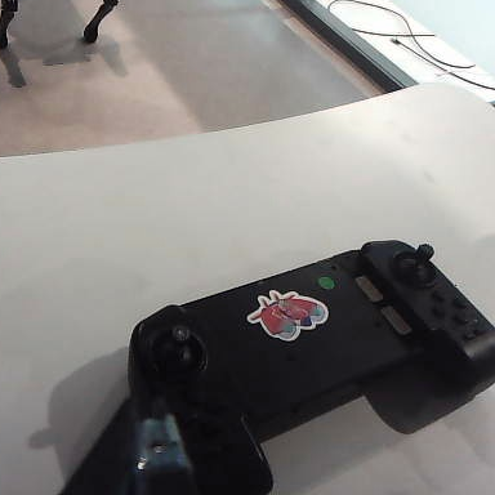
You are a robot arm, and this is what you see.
1. Is the reddish sticker beyond where the jaws end up after a 10 centimetres advance along their pointing direction? True or false?
true
2. Tell me the sideways distance I'd have to cover to line up with the reddish sticker. A rough figure will do. Don't use digits.
six centimetres right
